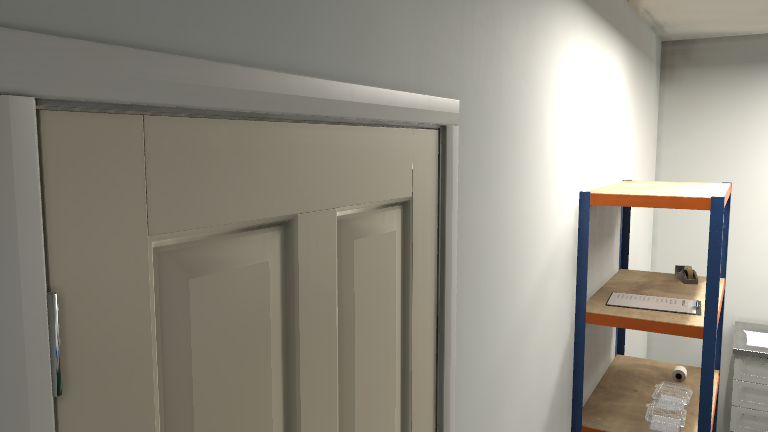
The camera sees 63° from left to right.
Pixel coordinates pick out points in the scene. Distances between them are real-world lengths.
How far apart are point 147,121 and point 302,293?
330mm

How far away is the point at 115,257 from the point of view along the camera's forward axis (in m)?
0.595

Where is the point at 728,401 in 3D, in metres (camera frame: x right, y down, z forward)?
(2.130, 1.147, 3.893)

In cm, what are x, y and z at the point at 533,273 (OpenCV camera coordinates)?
(42.3, 16.3, 178.3)

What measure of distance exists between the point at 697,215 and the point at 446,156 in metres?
3.234

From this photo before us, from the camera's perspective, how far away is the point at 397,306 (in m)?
1.105

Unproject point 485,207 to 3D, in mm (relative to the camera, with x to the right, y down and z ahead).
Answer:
(230, -19, 1426)

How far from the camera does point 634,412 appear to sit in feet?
7.885

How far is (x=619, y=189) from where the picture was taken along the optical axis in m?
2.371

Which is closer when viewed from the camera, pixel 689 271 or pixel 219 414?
pixel 219 414

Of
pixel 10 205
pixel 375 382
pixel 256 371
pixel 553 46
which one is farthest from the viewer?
pixel 553 46

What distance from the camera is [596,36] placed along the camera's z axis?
231.0 cm

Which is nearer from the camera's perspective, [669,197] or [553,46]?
[553,46]

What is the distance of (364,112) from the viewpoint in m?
0.937

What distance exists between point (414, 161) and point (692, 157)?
3.316 m

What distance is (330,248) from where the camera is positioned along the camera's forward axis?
905 millimetres

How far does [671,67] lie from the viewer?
3873 millimetres

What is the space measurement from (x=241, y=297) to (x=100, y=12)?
34.8cm

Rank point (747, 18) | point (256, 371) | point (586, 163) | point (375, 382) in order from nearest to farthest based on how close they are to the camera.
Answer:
point (256, 371)
point (375, 382)
point (586, 163)
point (747, 18)

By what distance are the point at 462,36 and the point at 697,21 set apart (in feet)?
8.427

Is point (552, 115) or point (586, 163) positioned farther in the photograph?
point (586, 163)

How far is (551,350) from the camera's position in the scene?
6.574 feet

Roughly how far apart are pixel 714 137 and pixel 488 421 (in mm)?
3018
